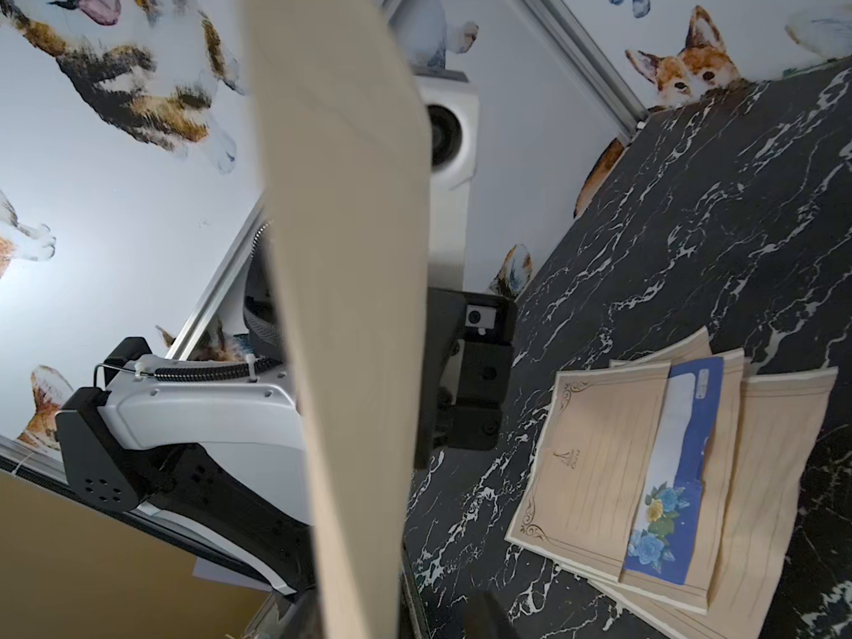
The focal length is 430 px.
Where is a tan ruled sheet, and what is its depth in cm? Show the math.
Position in the image: (571, 521)
Endpoints: (560, 563), (622, 368)
Size in the image = √((622 - 560)² + (563 - 368)²) = 205 px
Actual size ≈ 18.7 cm
Depth = focal length · actual size / size in the image = 430 · 18.7 / 205 = 39.2 cm
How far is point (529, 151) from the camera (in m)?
0.716
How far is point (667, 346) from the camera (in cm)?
43.0
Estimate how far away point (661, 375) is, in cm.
38.5
